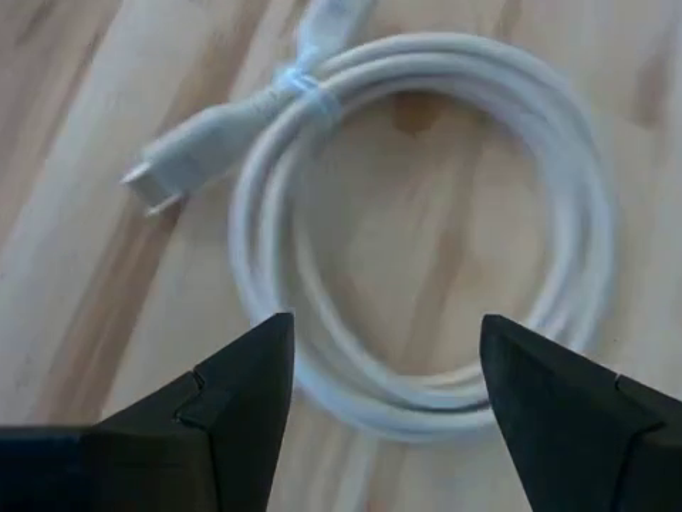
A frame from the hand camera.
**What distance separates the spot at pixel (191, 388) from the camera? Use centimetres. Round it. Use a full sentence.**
Seen from the camera, the spot at pixel (191, 388) lies at a depth of 7cm.

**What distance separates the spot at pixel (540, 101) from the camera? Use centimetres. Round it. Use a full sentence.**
Seen from the camera, the spot at pixel (540, 101) lies at a depth of 18cm.

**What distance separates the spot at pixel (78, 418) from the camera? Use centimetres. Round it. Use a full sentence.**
Seen from the camera, the spot at pixel (78, 418) lies at a depth of 13cm.

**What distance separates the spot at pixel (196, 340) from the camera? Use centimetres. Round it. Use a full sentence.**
Seen from the camera, the spot at pixel (196, 340) lies at a depth of 15cm.

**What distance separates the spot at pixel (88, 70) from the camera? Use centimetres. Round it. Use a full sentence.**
Seen from the camera, the spot at pixel (88, 70) lies at a depth of 15cm.

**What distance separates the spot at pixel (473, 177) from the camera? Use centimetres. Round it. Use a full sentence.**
Seen from the camera, the spot at pixel (473, 177) lies at a depth of 18cm.

